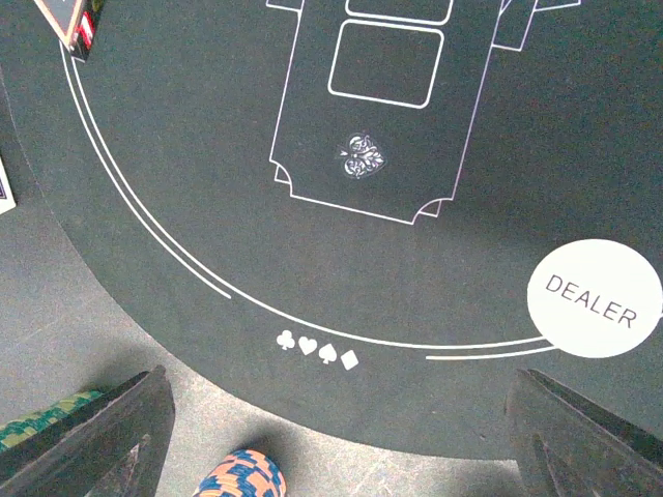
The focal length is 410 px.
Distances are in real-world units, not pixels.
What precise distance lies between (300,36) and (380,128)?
0.058 metres

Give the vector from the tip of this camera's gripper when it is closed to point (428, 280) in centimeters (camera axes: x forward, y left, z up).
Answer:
(8.3, -4.2, 2.0)

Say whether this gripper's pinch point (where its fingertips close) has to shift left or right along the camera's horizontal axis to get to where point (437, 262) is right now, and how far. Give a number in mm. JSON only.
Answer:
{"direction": "right", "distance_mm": 45}

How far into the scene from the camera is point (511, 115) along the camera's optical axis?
0.166 meters

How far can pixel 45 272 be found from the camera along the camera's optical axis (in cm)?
23.6

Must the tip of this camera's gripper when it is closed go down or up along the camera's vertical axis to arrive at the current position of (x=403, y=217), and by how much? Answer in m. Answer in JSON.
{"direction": "up", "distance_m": 0.047}

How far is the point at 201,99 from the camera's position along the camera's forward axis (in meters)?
0.201

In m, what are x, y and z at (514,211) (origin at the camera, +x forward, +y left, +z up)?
(0.168, -0.078, 0.016)

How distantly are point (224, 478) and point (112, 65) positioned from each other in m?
0.215

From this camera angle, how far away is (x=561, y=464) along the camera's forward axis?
7.7 cm

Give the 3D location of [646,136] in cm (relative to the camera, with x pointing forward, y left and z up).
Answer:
(15.4, -12.3, 4.4)

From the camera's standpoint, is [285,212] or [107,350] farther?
[107,350]

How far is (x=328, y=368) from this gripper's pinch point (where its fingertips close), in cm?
10.0

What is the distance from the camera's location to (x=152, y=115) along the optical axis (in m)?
0.209

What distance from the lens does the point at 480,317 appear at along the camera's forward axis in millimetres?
174

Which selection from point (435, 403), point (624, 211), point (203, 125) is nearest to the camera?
point (624, 211)

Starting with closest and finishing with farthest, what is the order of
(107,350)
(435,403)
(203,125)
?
(435,403)
(203,125)
(107,350)

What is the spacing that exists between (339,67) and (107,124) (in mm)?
129

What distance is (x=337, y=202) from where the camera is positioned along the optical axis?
18.7 centimetres

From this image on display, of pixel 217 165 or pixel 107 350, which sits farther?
pixel 107 350

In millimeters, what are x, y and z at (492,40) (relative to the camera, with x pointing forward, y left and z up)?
(165, -68, 86)

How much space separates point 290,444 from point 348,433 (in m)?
0.032

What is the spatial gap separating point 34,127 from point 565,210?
277mm

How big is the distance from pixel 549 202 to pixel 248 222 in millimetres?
134

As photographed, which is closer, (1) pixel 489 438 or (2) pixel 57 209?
(1) pixel 489 438

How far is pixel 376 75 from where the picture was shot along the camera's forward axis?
0.178m

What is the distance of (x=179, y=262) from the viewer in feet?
0.690
